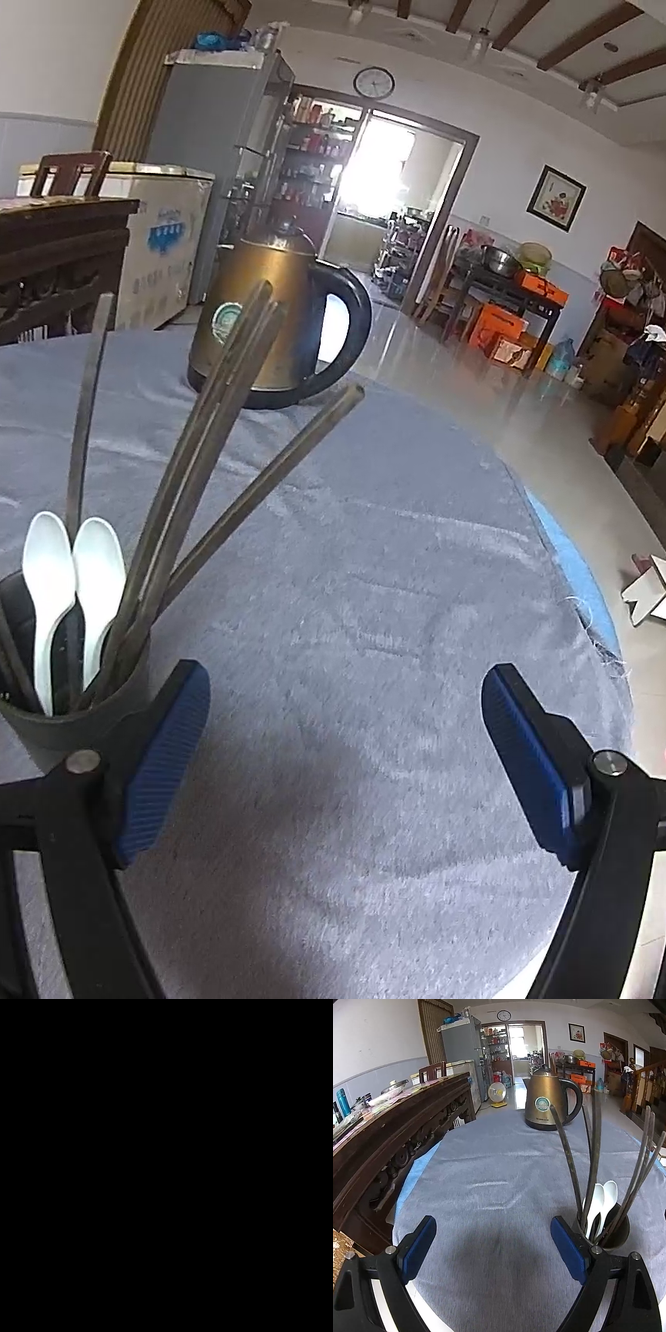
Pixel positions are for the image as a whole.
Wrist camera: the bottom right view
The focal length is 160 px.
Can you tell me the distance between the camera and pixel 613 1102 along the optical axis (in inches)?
111.19

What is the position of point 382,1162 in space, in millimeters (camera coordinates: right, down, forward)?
(-285, -13, 309)

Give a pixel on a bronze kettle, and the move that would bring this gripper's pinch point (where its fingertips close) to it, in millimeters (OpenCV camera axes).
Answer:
(546, 1099), offset (161, -260, 340)

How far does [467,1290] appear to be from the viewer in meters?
0.180

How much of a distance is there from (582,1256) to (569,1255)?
1.3 cm

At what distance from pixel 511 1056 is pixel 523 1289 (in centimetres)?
474.4

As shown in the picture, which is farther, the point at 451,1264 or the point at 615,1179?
the point at 615,1179

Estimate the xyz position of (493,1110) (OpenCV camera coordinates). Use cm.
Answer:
(-9.5, -88.5, 244.9)

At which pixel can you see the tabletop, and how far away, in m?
(492, 1165), 0.406 m

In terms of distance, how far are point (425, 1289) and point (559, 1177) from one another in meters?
0.361

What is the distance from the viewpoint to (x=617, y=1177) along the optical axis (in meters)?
0.326

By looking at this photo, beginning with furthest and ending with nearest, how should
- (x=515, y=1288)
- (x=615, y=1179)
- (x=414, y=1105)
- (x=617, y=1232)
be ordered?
1. (x=414, y=1105)
2. (x=615, y=1179)
3. (x=515, y=1288)
4. (x=617, y=1232)

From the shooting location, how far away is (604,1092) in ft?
11.472

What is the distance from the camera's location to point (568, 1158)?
13.8cm

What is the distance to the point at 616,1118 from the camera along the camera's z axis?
6.894 feet

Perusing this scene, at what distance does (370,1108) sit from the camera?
1.551ft

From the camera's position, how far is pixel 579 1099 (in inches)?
18.29

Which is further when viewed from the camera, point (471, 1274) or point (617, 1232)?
point (471, 1274)

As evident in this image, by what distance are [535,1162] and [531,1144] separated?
8.5cm
